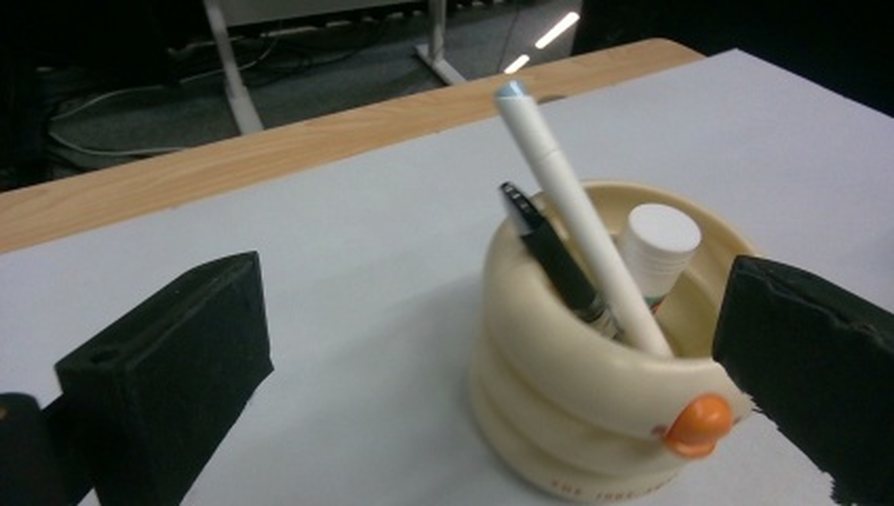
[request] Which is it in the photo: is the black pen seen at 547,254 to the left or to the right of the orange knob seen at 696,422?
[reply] left
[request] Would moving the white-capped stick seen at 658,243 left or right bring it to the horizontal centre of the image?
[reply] left
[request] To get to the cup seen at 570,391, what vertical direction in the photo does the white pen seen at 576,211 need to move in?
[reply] down
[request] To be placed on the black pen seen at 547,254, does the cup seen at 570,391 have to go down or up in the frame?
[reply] up
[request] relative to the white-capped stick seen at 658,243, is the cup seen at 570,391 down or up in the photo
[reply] down
